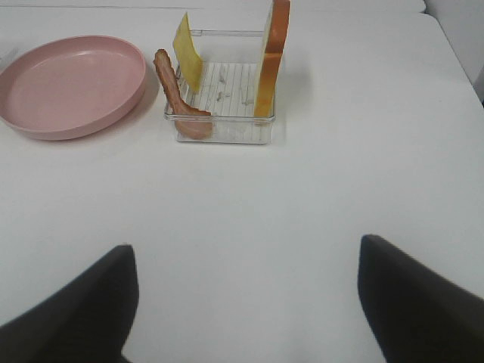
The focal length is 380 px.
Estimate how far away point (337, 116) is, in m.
0.507
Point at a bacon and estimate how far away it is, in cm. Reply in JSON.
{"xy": [197, 130], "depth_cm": 46.5}
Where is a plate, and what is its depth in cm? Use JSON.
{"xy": [72, 86], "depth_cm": 54.8}
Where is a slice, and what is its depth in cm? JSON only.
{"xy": [277, 20], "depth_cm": 41.1}
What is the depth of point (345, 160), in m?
0.456
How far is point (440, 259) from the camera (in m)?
0.372
